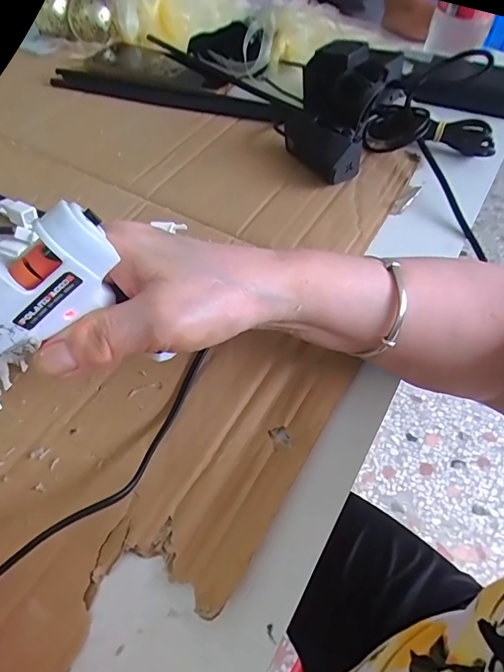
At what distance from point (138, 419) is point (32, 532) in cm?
7.7

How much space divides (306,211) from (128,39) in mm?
393

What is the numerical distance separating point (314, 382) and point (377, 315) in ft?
0.201

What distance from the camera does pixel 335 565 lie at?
0.436m

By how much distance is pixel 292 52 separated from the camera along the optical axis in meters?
0.529

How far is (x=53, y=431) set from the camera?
259 millimetres

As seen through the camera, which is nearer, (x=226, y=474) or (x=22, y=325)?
(x=22, y=325)

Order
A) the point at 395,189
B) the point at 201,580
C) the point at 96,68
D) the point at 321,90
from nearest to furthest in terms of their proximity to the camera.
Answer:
the point at 201,580 → the point at 395,189 → the point at 321,90 → the point at 96,68

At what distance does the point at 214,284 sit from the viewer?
0.636ft

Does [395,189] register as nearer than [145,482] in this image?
No

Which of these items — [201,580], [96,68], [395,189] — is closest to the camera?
[201,580]

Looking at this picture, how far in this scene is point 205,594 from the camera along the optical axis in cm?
21.3

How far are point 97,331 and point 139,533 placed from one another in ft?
0.373

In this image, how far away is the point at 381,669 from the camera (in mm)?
281

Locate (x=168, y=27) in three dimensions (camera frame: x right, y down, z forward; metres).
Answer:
(-0.108, -0.400, 0.580)

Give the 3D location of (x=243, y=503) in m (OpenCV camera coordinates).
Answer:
(-0.005, 0.088, 0.239)

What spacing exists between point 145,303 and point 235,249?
2.14 inches

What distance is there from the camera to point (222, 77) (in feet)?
1.670

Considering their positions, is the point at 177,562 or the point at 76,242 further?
the point at 177,562

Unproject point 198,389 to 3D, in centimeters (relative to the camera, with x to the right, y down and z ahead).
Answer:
(-3.3, 3.3, 27.9)

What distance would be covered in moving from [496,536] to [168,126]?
1023mm

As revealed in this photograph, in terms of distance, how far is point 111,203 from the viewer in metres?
0.394

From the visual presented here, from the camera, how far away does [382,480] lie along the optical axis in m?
1.036
